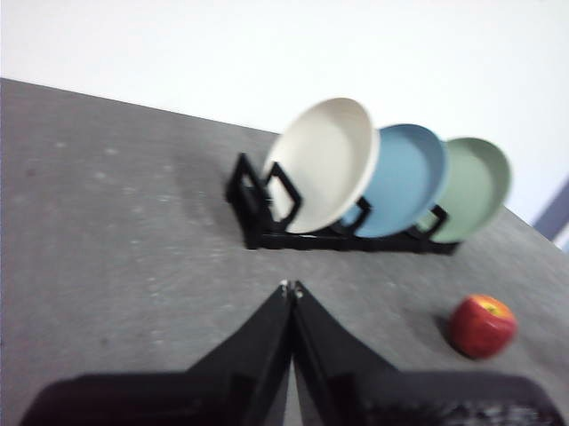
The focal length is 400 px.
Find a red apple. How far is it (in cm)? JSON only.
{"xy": [483, 323], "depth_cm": 47.3}
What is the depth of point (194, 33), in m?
0.720
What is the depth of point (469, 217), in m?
0.664
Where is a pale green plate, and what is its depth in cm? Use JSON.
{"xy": [475, 193], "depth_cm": 67.9}
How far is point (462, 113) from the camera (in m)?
1.082
